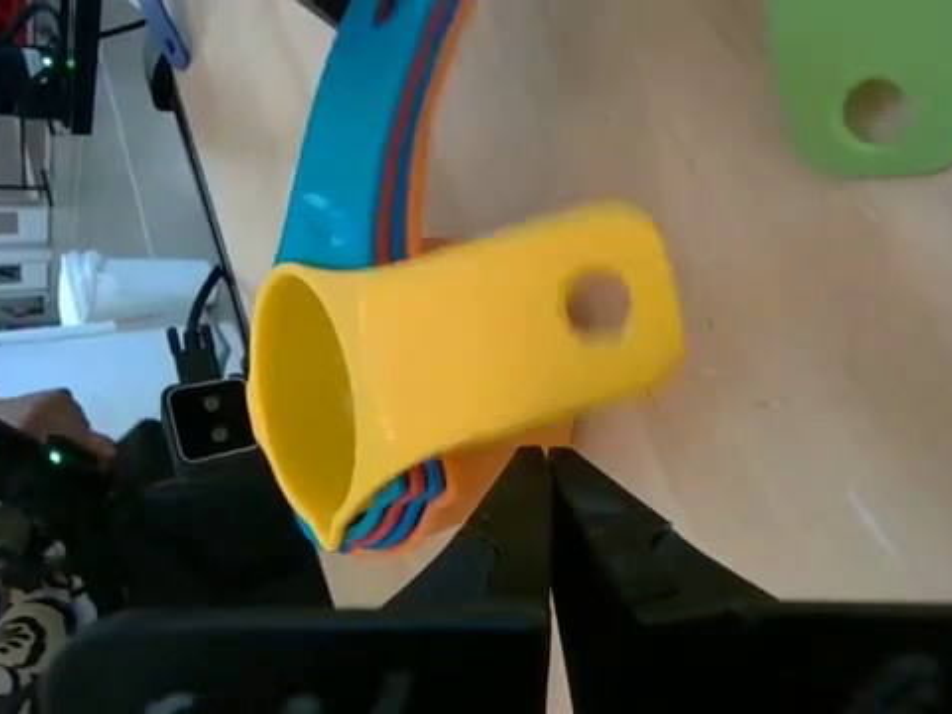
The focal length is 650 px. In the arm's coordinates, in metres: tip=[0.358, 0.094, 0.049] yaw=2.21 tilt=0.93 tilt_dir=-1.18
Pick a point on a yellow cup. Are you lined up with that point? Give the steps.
Yellow cup: pixel (457, 377)
Going straight down, the gripper lands at: (737, 420)
Error right in the image ≈ -0.016 m
Error up in the image ≈ 0.013 m
Image right, in the arm's axes = (cos(yaw), sin(yaw)) = (cos(2.21), sin(2.21)) = (-0.597, 0.803)
Image up, in the arm's axes = (-sin(yaw), cos(yaw)) = (-0.803, -0.597)
Move = error right × image right + error up × image up = -0.016 × (-0.597, 0.803) + 0.013 × (-0.803, -0.597) = (-0.001, -0.021) m
New position = tip + move = (0.358, 0.094) + (-0.001, -0.021) = (0.357, 0.073) m
Length of the move = √((-0.001)² + (-0.021)²) = 0.021 m
Lined up (within 0.02 m)? 0.021 ≥ 0.02, so no
